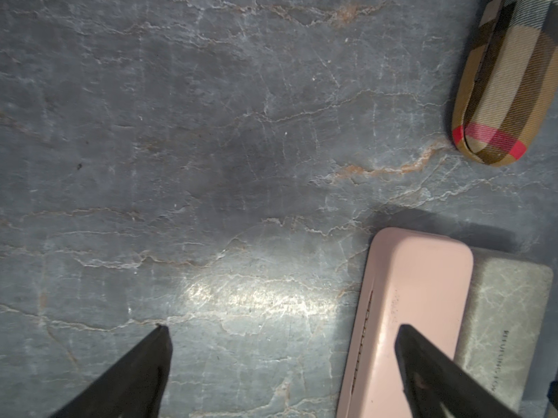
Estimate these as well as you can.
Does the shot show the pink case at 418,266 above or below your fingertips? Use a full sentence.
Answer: The pink case at 418,266 appears above the fingertips in the shot.
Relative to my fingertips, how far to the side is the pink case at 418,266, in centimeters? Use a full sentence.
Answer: The side-to-side move that centers the gripper on the pink case at 418,266 is 9.3 centimeters right.
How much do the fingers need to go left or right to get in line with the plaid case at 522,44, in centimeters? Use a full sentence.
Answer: I need to move sideways to line up with the plaid case at 522,44, and the move is 15.5 centimeters right.
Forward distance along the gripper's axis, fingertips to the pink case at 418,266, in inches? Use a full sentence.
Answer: The remaining forward travel before the fingers are even with the pink case at 418,266 is 2.3 inches.
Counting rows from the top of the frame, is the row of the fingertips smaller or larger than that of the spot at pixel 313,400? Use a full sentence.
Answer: The row number is smaller for the fingertips.
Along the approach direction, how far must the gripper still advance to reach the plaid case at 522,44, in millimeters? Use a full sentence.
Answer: The approach-axis offset between the TCP and the plaid case at 522,44 is 112 millimeters.
